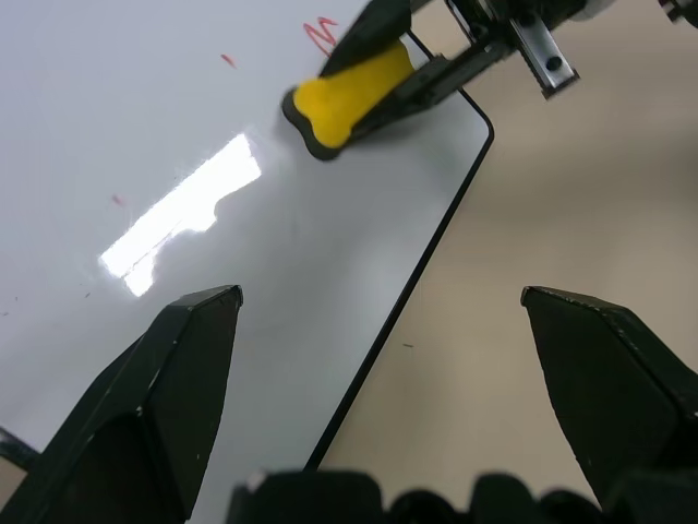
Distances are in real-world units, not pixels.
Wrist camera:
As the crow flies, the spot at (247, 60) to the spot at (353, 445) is 0.17 m.
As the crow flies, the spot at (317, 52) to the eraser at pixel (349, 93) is 0.05 m.
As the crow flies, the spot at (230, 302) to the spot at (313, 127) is 0.11 m.
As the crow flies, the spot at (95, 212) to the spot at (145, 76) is 0.06 m.
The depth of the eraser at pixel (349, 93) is 0.19 m.
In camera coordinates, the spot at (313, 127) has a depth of 0.18 m.
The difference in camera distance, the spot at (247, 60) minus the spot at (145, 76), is 0.03 m.
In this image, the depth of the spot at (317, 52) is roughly 0.22 m.
